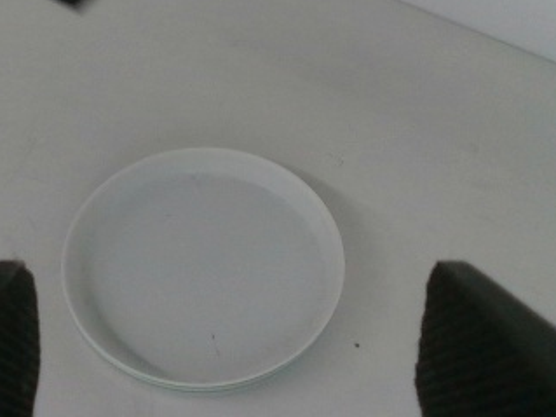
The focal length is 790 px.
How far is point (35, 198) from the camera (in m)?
0.58
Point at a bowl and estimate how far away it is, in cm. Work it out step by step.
Pixel: (204, 264)
Opposite edges: (61, 270), (344, 270)
Size in pixels = 344 - 61 = 283 px
Real size ≈ 18.5 cm
Distance = focal length · real size / size in pixels = 790 · 18.5 / 283 = 51.6 cm
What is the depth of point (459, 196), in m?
0.57
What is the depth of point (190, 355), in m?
0.49
